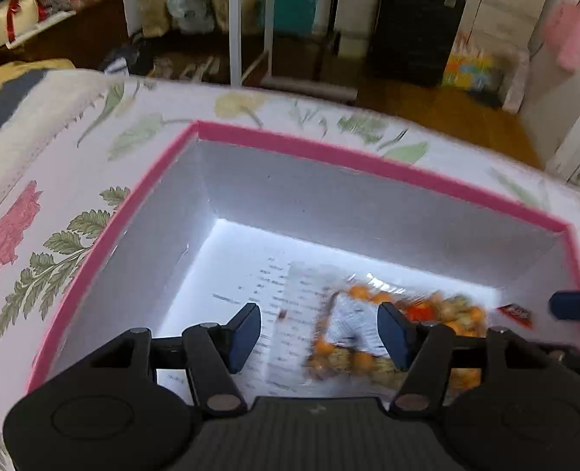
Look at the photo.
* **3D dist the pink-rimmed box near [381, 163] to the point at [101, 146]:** 364 millimetres
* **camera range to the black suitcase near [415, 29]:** 1089 millimetres
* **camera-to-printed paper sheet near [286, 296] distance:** 251 millimetres
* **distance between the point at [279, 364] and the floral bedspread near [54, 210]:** 306 millimetres
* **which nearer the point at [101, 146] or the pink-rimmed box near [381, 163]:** The pink-rimmed box near [381, 163]
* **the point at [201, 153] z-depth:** 227 millimetres
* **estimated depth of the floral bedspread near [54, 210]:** 302 millimetres
